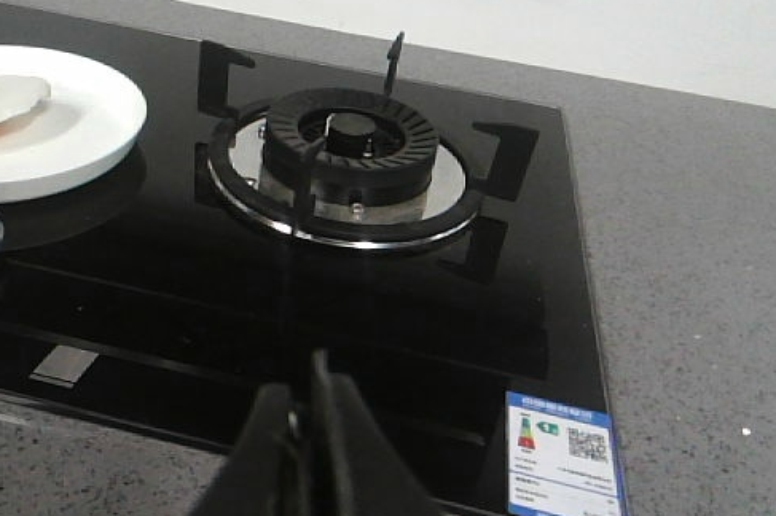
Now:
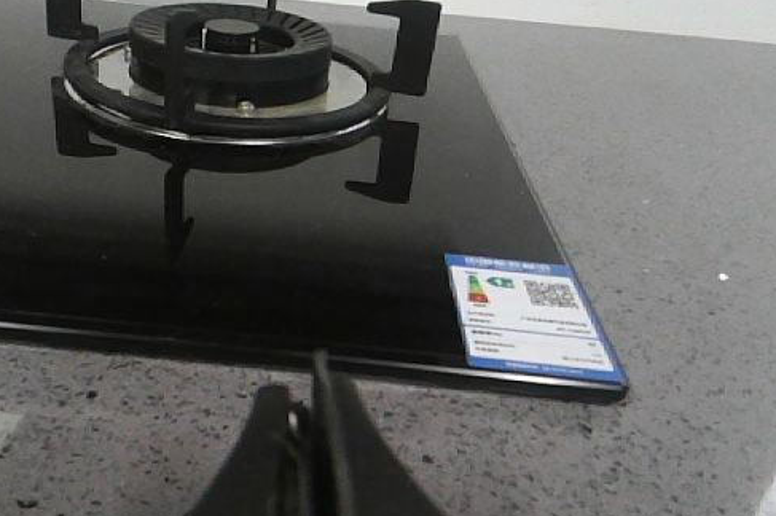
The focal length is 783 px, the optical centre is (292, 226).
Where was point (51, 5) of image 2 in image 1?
[202, 87]
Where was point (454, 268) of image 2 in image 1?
[512, 408]
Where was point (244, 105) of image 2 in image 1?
[356, 207]
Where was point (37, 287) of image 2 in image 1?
[188, 394]
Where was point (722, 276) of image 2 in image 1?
[745, 430]
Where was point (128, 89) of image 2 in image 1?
[260, 177]
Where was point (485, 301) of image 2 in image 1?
[531, 447]
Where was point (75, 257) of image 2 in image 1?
[216, 365]
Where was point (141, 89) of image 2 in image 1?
[271, 179]
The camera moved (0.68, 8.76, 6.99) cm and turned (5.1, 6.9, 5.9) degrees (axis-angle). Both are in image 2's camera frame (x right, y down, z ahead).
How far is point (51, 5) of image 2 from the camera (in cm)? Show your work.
In image 1: (202, 87)
Lens distortion: small
With the camera's turn undone = (202, 87) rotated by (-5.1, -6.9, -5.9) degrees = (96, 171)
Parallax in y = 171 - 5 = 166 px
Pixels from centre = 171 - 226 = -55 px
Depth = (focal length * move down - pixels from centre * move ahead) / parallax = (783 * 8.76 - (-55) * 6.99) / 166 = (6859.08 - (-384.45)) / 166 = 7243.53 / 166 = 43.6 cm
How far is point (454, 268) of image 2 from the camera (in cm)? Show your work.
In image 1: (512, 408)
Lens distortion: small
With the camera's turn undone = (512, 408) rotated by (-5.1, -6.9, -5.9) degrees = (438, 458)
Parallax in y = 458 - 268 = 190 px
Pixels from centre = 458 - 226 = 232 px
Depth = (focal length * move down - pixels from centre * move ahead) / parallax = (783 * 8.76 - 232 * 6.99) / 190 = (6859.08 - 1621.68) / 190 = 5237.4 / 190 = 27.6 cm
